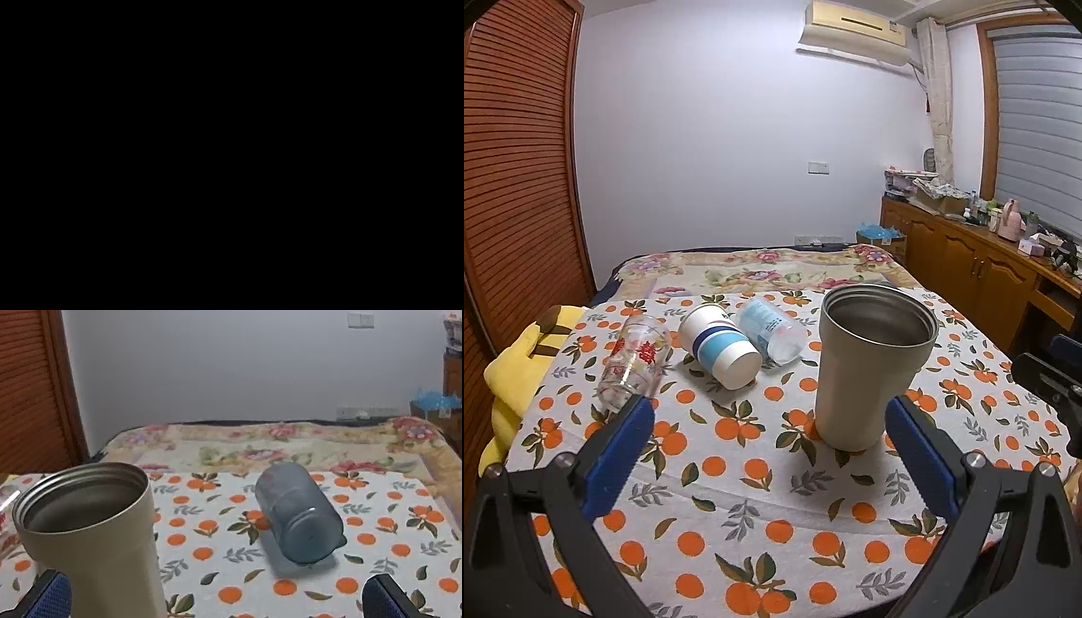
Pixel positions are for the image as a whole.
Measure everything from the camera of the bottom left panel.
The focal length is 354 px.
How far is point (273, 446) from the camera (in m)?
1.297
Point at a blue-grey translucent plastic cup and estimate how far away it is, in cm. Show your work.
Location: (301, 514)
Endpoints: (270, 530), (324, 494)
Span in the image = √((324 - 270)² + (530 - 494)²) = 65 px
True span ≈ 6.0 cm
Depth = focal length · true span / span in the image = 354 · 6.0 / 65 = 32.7 cm
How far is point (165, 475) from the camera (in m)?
0.530
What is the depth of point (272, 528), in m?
0.332
